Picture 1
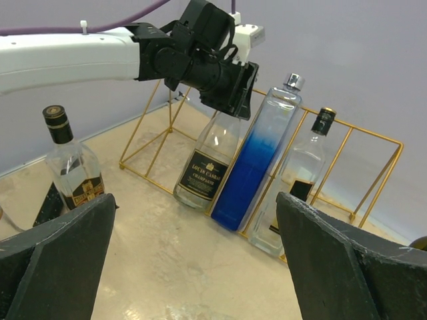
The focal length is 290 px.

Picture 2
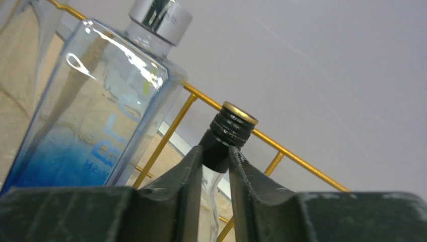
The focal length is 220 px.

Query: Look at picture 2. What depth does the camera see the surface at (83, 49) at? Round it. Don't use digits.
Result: Twelve centimetres
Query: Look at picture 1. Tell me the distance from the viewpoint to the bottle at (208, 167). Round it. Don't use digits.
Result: Fifty-six centimetres
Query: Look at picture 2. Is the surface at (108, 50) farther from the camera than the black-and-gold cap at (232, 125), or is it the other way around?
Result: The black-and-gold cap at (232, 125)
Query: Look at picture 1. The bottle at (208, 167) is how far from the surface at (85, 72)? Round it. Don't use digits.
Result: Twenty-nine centimetres
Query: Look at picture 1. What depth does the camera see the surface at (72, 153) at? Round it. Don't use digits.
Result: Forty-one centimetres
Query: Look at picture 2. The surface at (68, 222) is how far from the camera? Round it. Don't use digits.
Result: Three centimetres
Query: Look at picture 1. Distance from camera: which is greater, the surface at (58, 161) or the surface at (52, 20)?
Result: The surface at (52, 20)
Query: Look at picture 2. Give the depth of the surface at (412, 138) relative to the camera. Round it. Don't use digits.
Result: Nineteen centimetres
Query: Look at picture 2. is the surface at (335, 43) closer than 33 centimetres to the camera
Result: Yes
